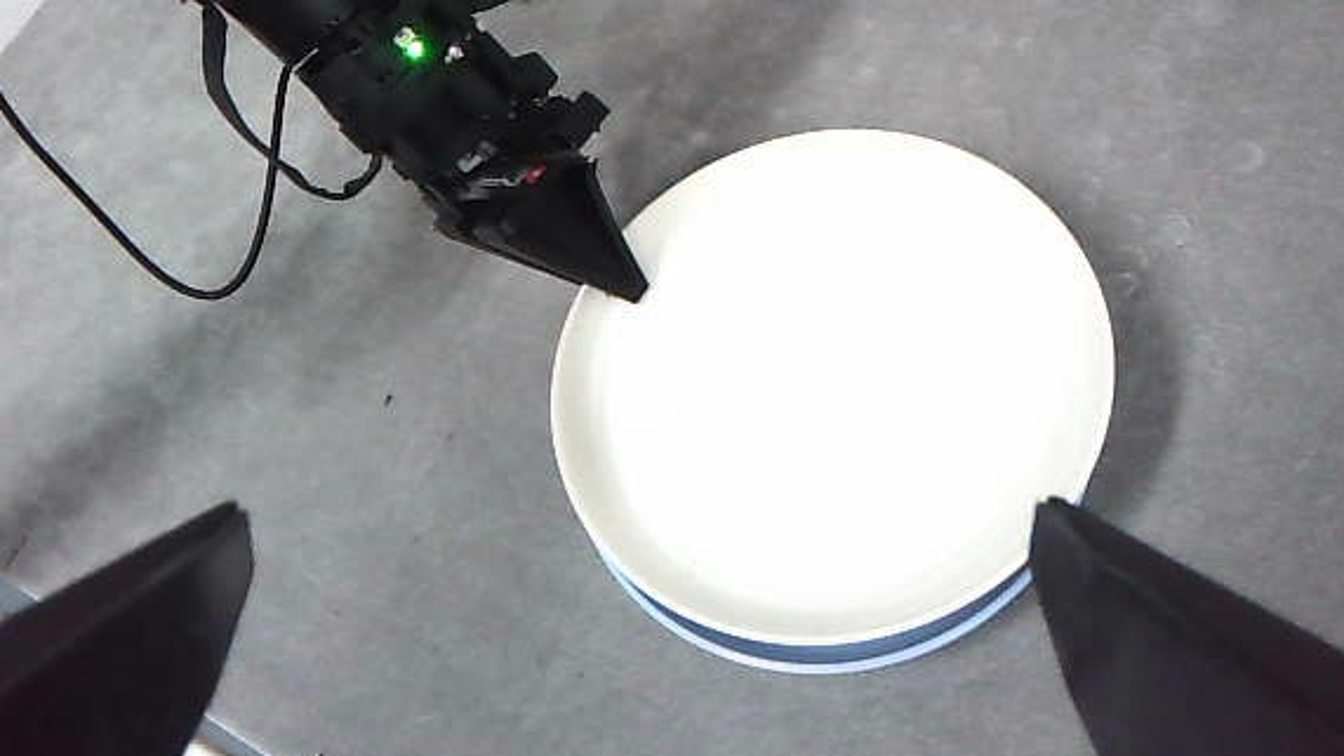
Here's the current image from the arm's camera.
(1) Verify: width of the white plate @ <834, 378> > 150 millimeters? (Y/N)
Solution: Y
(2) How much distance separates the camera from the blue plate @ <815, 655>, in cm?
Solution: 35.7 centimeters from the camera.
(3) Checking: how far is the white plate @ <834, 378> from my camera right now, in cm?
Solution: Roughly 40.9 centimeters from the viewpoint.
